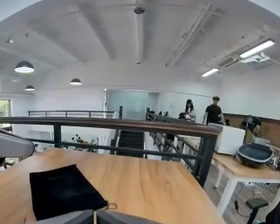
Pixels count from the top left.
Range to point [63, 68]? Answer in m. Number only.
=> 5.91
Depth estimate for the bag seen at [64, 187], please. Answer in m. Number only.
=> 0.38
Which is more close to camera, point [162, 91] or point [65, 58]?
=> point [65, 58]
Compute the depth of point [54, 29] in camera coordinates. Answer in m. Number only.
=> 3.21
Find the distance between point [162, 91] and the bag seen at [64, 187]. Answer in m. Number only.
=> 6.41
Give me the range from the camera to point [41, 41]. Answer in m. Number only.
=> 3.45
